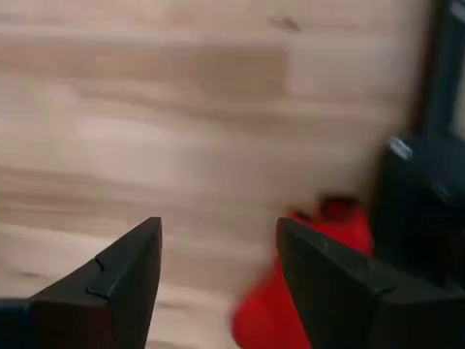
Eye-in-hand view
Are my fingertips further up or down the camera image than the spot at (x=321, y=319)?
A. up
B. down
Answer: A
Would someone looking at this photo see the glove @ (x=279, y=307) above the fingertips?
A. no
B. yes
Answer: A
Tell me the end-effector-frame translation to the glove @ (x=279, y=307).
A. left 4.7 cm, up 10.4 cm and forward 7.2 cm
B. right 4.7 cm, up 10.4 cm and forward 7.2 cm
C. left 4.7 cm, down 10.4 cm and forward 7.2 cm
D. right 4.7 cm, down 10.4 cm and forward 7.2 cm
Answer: D
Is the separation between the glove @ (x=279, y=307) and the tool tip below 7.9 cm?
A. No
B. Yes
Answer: A
